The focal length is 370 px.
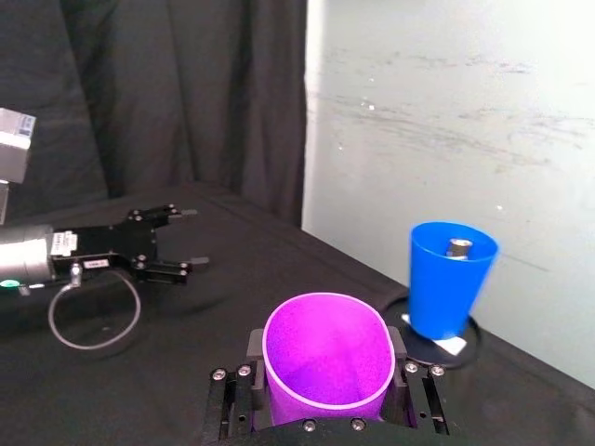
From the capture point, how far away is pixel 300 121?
94.5cm

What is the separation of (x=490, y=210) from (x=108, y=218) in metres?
0.737

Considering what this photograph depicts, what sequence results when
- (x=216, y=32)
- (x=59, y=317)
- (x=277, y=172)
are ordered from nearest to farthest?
(x=59, y=317) < (x=216, y=32) < (x=277, y=172)

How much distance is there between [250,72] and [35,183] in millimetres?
516

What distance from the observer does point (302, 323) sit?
0.163 meters

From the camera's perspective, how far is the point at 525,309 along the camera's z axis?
699 mm

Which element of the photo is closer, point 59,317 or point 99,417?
point 99,417

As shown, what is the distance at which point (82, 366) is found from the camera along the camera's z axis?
1.260 ft

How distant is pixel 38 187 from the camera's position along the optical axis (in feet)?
2.334

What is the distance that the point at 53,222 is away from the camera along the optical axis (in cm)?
69.2

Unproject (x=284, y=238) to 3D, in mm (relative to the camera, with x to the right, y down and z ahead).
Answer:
(-21, 26, 653)

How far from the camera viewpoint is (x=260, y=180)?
39.22 inches

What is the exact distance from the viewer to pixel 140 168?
2.689ft

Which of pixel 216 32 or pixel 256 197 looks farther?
pixel 256 197

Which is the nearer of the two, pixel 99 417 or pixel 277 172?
pixel 99 417

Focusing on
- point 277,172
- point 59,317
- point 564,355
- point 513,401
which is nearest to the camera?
point 513,401

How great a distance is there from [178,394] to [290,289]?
0.677 ft

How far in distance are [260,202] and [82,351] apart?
659 mm

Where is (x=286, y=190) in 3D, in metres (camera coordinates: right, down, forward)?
(-0.028, -0.090, 1.014)

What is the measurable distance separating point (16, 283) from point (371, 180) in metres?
0.728

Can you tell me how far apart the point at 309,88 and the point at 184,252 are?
57.4 cm

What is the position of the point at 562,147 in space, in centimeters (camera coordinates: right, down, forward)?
(42.5, -12.2, 58.0)

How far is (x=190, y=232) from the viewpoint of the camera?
66.5 cm
